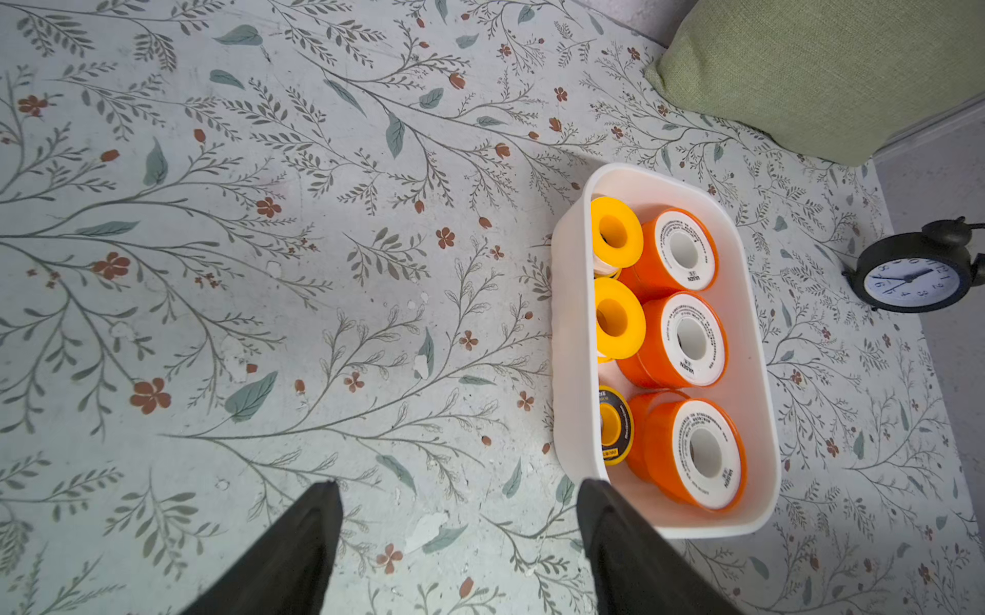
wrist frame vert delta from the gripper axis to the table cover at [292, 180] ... 5 cm up
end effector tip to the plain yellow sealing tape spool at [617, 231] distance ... 25 cm
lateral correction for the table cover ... Left
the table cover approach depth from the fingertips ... 20 cm
